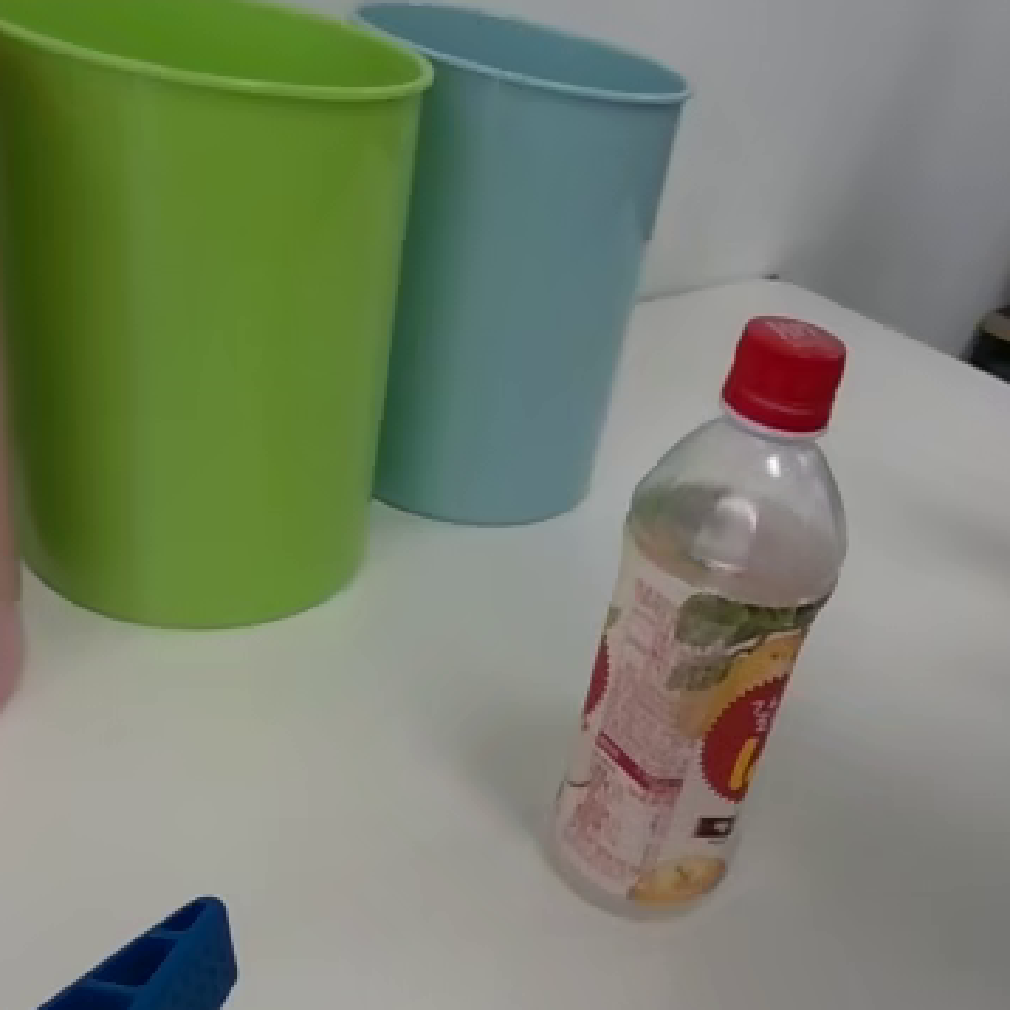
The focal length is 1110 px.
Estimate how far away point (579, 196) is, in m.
0.493
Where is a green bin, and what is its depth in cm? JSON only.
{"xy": [176, 306], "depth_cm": 38.5}
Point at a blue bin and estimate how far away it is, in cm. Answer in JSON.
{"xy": [517, 263], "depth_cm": 50.3}
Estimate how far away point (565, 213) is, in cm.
49.5
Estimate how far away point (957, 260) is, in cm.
141.4
